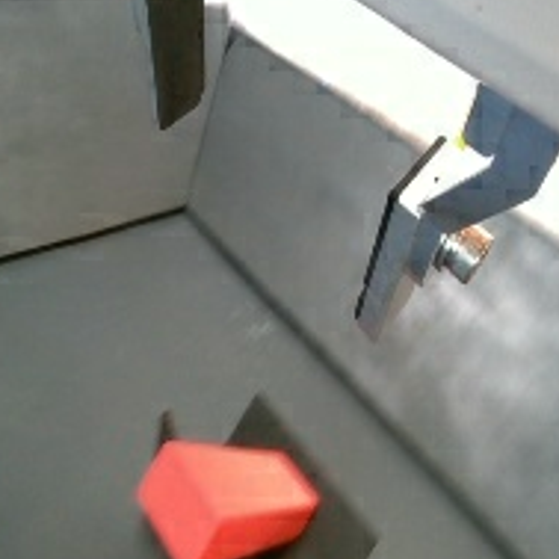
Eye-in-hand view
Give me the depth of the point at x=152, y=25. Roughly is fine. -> 0.13 meters
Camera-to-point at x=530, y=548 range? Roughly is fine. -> 0.39 meters
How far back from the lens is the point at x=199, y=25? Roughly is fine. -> 0.14 meters
